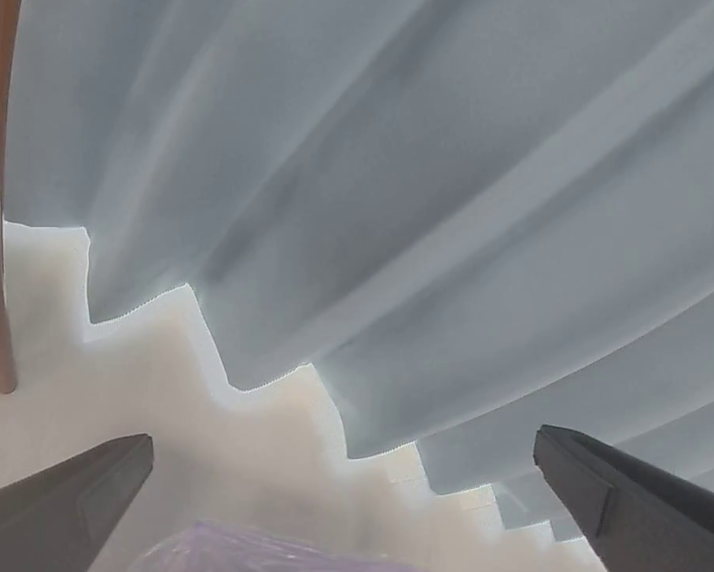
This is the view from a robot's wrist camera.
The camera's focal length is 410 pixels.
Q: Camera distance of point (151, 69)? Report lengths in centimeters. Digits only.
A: 33.8
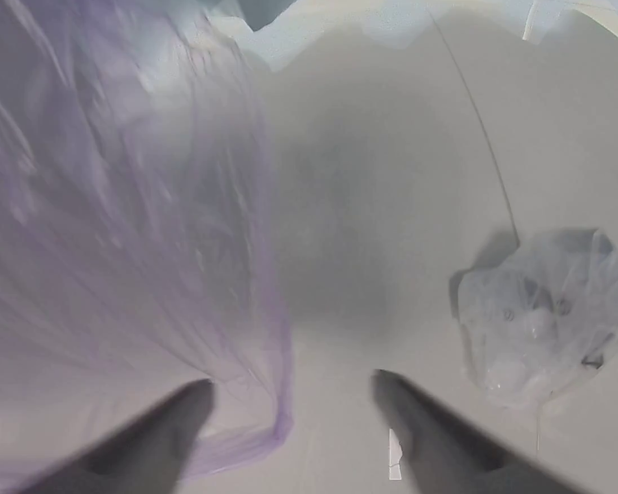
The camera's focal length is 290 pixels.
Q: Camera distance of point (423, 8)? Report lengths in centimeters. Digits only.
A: 31.4
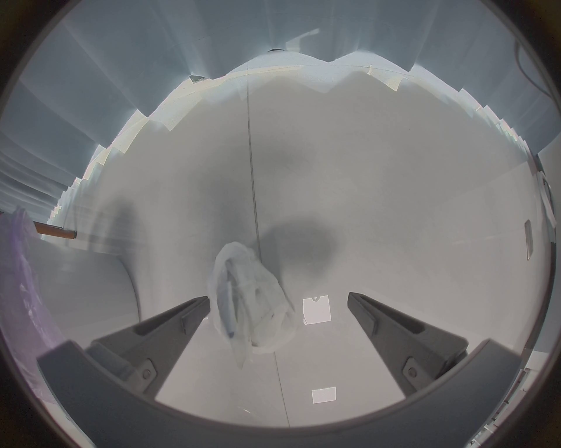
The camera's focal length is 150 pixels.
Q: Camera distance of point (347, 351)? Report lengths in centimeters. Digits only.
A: 13.3
